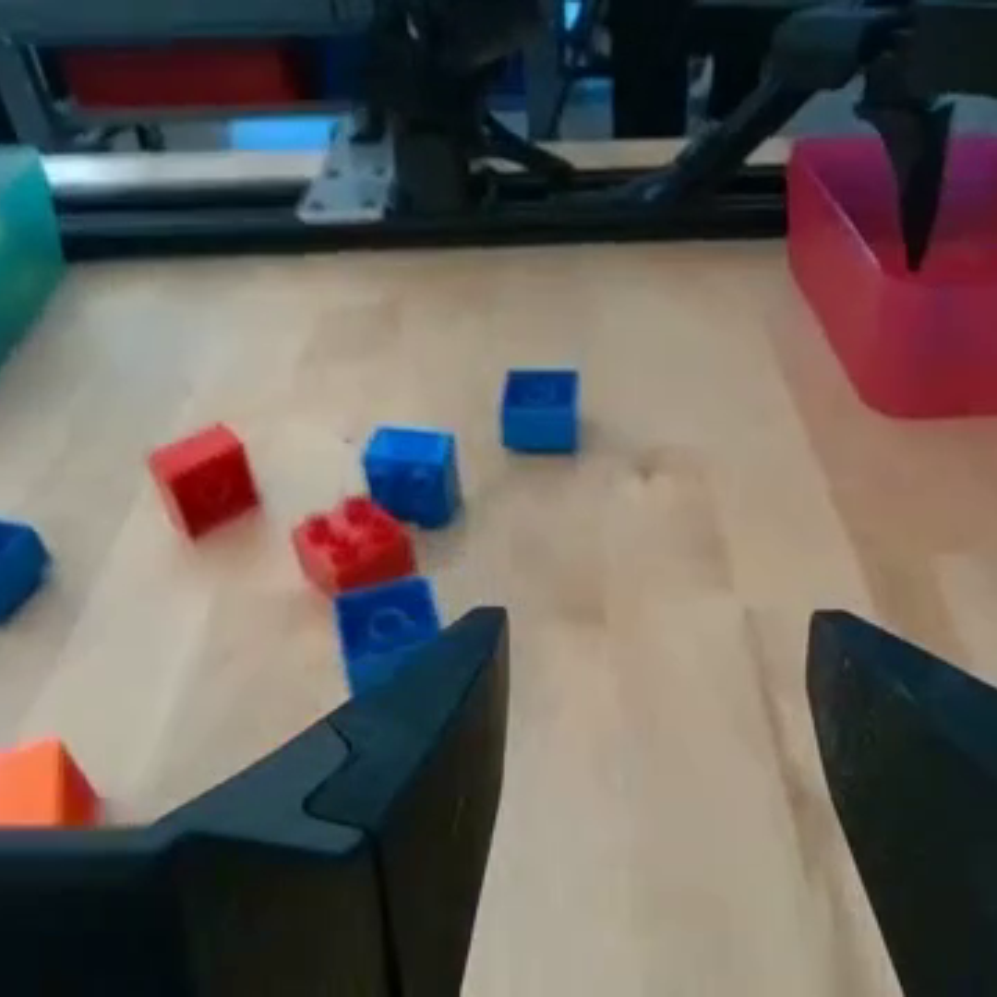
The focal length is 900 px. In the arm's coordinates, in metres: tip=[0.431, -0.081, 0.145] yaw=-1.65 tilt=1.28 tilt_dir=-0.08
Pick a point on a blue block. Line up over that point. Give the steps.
Blue block: pixel (391, 630)
Going straight down, the gripper lands: below the picture
Gap right in the picture ≈ -0.069 m
Gap up in the picture ≈ 0.129 m
Picture right, in the arm's axes = (cos(yaw), sin(yaw)) = (cos(-1.65), sin(-1.65)) = (-0.079, -0.997)
Picture up, in the arm's axes = (-sin(yaw), cos(yaw)) = (0.997, -0.079)
Move = gap right × picture right + gap up × picture up = -0.069 × (-0.079, -0.997) + 0.129 × (0.997, -0.079) = (0.134, 0.059) m
Goal = tip + move = (0.431, -0.081) + (0.134, 0.059) = (0.565, -0.022) m
Length of the move = √(0.134² + 0.059²) = 0.146 m
Lined up before the move (within 0.02 m)? 0.146 ≥ 0.02, so no
